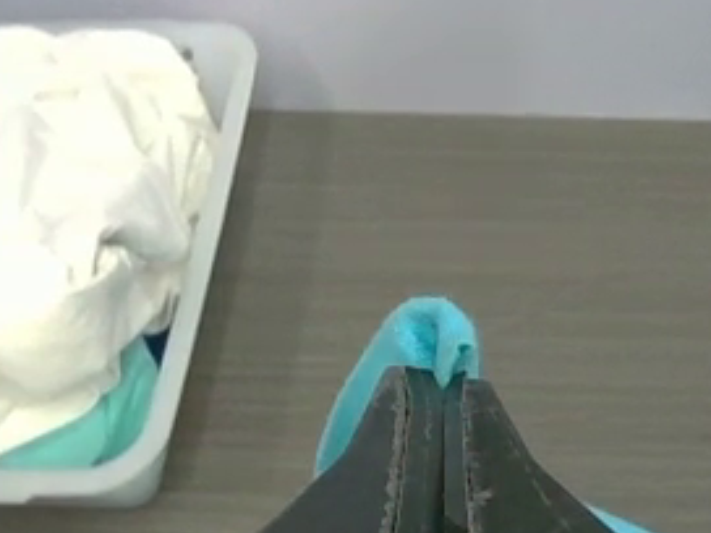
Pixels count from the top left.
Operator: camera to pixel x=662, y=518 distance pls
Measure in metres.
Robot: The depth is 0.566 metres.
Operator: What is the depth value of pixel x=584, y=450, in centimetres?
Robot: Roughly 59.8 centimetres.
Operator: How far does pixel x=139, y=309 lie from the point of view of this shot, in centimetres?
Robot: Close to 56.1 centimetres.
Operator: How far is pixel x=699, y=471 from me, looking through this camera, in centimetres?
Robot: 58.1 centimetres.
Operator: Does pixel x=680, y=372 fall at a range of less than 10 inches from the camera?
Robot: no
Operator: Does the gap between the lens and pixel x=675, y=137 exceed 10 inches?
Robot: yes
